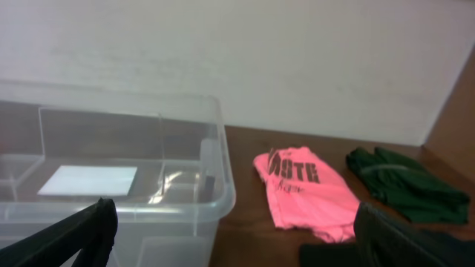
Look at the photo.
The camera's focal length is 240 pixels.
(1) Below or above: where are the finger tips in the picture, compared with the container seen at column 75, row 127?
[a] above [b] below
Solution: [b]
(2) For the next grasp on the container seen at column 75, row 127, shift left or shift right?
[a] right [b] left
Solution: [b]
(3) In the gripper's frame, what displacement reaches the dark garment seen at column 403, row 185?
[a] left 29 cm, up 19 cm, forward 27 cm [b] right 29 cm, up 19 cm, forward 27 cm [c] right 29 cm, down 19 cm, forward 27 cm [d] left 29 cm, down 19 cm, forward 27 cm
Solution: [c]
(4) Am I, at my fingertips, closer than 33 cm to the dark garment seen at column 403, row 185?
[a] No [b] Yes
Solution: [a]
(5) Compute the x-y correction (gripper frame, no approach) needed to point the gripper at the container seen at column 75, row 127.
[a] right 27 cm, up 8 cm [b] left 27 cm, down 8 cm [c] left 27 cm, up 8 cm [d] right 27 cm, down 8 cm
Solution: [b]
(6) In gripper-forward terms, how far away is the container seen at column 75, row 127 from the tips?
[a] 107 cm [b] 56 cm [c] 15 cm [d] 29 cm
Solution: [d]
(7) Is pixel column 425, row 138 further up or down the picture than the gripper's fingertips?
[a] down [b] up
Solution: [b]
